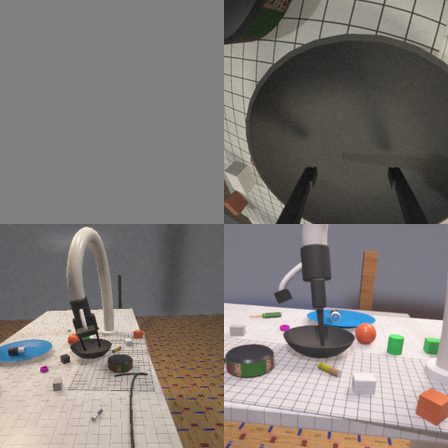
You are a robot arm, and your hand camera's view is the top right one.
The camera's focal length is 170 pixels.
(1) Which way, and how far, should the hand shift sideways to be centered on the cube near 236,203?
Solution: left: 21.1 centimeters
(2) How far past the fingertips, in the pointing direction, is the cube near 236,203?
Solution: 6.3 centimeters
